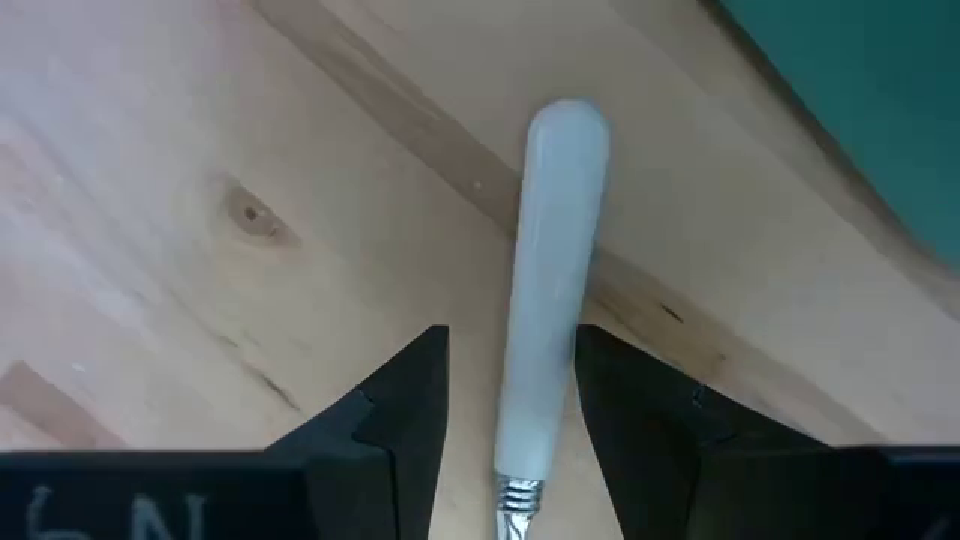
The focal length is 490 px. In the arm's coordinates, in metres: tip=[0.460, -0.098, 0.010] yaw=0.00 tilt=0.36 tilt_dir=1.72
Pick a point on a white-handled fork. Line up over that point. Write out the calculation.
White-handled fork: pixel (554, 257)
Where the gripper would land: (525, 347)
Error right in the picture: about 0.007 m
Error up in the picture: about 0.021 m
Picture right, in the arm's axes = (cos(yaw), sin(yaw)) = (cos(0.00), sin(0.00)) = (1.000, 0.000)
Picture up, in the arm's axes = (-sin(yaw), cos(yaw)) = (0.000, 1.000)
Move = error right * picture right + error up * picture up = 0.007 * (1.000, 0.000) + 0.021 * (0.000, 1.000) = (0.007, 0.021) m
New position = tip + move = (0.460, -0.098) + (0.007, 0.021) = (0.467, -0.077) m
Length of the move = sqrt(0.007^2 + 0.021^2) = 0.022 m
Lined up before moving (within 0.02 m)? 0.022 >= 0.02, so no
